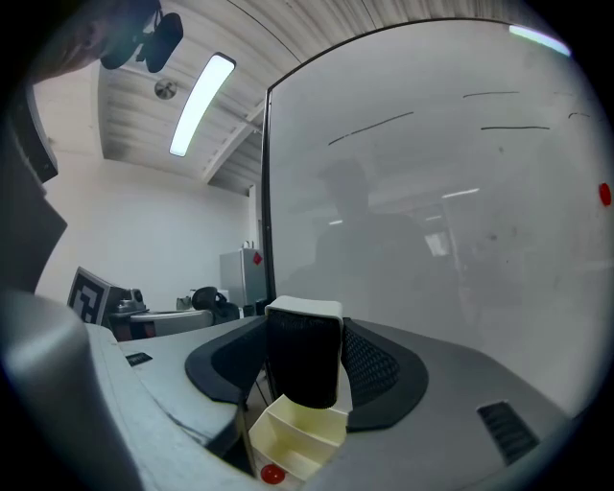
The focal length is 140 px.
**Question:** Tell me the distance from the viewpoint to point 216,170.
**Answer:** 84.2 inches

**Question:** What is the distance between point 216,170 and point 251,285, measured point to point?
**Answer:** 81.3 inches

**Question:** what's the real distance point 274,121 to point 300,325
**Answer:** 16.1 inches

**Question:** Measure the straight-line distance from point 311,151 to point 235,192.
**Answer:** 127.7 inches

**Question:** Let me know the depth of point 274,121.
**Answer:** 11.2 inches

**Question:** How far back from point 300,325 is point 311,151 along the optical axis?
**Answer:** 4.9 inches

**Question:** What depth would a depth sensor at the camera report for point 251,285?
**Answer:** 82.0 inches

